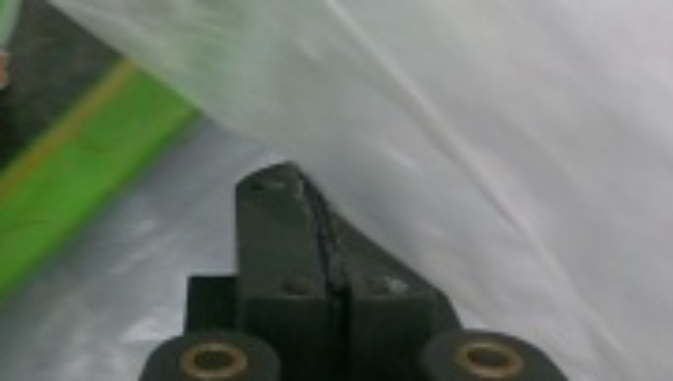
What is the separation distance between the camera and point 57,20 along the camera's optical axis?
113mm

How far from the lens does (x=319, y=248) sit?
0.287ft

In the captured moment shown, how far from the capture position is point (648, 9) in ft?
0.459

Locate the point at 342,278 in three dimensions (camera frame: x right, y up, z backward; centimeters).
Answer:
(0.0, -0.9, -8.3)

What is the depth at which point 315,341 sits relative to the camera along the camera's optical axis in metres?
0.079

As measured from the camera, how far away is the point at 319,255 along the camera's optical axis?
3.39 inches

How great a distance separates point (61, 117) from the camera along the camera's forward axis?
0.107m

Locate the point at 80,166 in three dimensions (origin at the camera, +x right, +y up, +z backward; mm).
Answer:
(-34, 3, -104)

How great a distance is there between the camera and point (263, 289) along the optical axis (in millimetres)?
79

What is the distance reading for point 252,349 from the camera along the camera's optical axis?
73 millimetres

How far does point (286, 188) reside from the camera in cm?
9.9

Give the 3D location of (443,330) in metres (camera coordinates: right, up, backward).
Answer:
(0.010, -0.014, -0.082)
